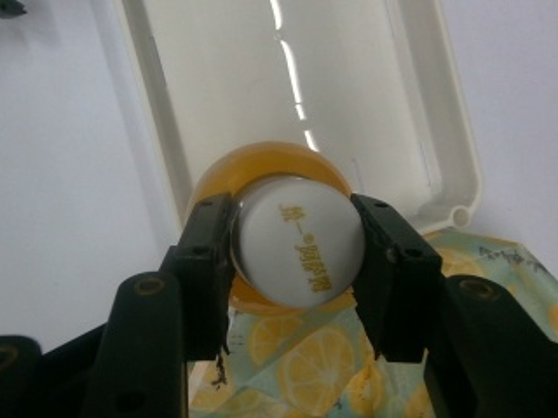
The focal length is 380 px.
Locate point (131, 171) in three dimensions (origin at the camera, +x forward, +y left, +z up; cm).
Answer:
(24.9, 10.0, 2.5)

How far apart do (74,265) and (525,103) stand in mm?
365

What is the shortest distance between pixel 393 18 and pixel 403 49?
2.4 cm

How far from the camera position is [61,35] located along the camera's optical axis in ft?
0.780

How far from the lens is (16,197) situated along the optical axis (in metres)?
0.233

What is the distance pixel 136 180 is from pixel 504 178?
0.932 feet

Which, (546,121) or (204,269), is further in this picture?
(546,121)

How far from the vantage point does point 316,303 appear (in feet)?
0.302

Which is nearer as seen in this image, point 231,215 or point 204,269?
point 204,269

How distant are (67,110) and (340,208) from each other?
22.2cm

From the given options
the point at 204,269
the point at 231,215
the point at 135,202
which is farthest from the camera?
the point at 135,202

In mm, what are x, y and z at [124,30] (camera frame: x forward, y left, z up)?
(214, 90, 104)

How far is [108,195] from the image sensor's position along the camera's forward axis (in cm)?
24.6

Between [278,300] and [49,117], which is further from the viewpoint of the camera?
[49,117]

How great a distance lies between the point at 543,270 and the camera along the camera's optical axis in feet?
0.774

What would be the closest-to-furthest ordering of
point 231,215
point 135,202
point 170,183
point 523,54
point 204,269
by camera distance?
point 204,269, point 231,215, point 170,183, point 135,202, point 523,54

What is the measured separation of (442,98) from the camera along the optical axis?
0.277 meters

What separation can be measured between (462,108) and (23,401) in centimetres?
28.5

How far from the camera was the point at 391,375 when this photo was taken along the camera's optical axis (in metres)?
0.275

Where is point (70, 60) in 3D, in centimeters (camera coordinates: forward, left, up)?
(23.9, 13.7, 9.8)

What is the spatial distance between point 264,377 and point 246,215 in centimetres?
12.4

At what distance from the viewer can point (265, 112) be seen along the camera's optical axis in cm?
26.6

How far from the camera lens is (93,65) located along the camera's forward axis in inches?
9.55
